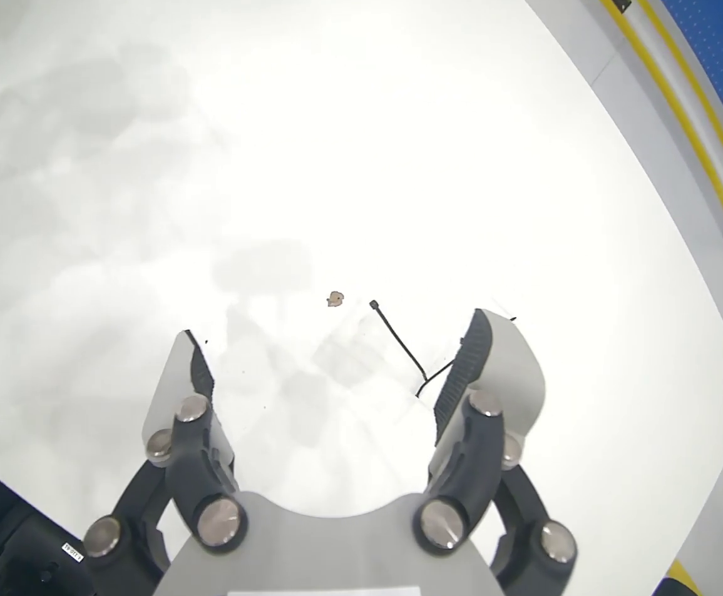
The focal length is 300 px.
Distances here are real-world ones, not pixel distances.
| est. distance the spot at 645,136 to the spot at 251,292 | 1961 mm |
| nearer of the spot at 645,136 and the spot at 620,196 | The spot at 620,196 |
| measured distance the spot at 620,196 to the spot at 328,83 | 342 mm |
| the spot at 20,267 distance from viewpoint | 168 mm |
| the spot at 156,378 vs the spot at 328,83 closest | The spot at 156,378 |
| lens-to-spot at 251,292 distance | 218 mm |
